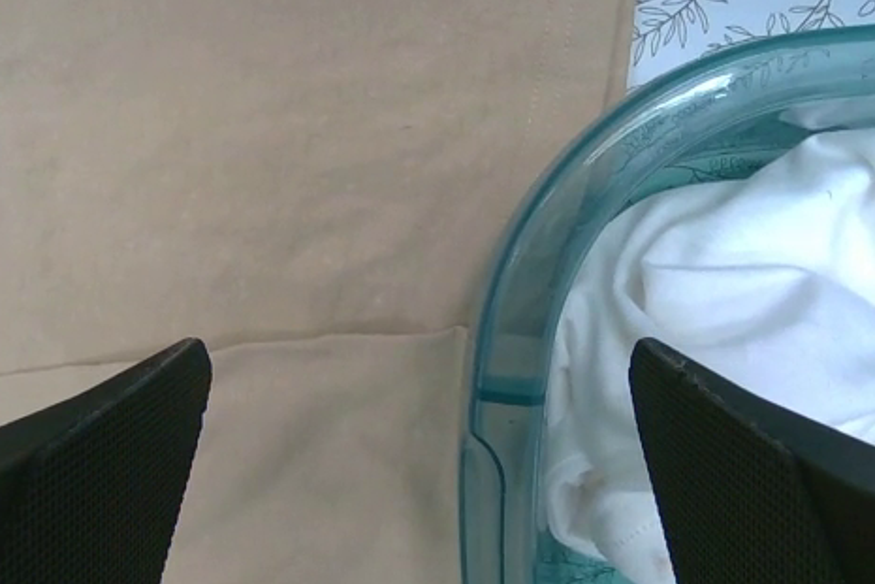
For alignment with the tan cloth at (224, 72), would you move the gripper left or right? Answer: Left
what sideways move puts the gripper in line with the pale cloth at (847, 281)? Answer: Right by 11.5 cm
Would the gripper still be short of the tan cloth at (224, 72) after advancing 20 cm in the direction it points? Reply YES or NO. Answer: NO
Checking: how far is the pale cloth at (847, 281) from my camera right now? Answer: About 19.7 cm
